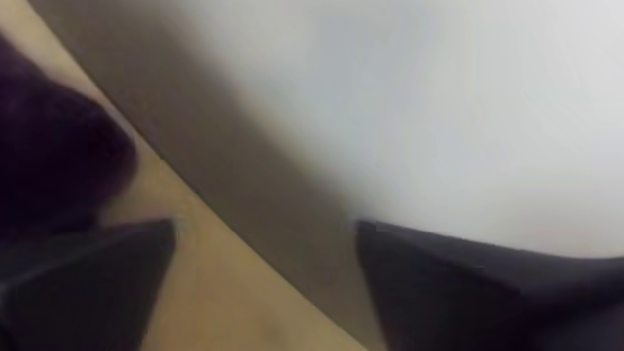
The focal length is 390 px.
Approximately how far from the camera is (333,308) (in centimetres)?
30.8

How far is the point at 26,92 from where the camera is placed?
186 mm

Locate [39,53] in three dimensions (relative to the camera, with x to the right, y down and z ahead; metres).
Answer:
(-0.188, -0.081, 0.210)

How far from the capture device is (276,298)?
0.271 meters

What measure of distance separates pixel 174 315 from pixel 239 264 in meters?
0.060

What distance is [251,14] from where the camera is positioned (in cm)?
28.3

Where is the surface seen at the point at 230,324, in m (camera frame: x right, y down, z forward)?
(-0.052, 0.101, 0.242)

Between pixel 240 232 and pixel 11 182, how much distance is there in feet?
0.530

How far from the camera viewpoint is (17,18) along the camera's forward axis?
0.666 feet

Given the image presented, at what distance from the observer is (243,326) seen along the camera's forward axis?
24.8 centimetres

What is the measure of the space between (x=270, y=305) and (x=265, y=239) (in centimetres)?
5.4

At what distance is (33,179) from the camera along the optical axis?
0.594 feet

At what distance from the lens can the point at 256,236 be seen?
28.9 centimetres

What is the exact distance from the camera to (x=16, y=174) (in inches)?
6.87

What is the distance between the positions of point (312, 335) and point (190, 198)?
13.8 cm

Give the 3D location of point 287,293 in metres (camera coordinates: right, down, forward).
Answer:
(-0.016, 0.088, 0.279)
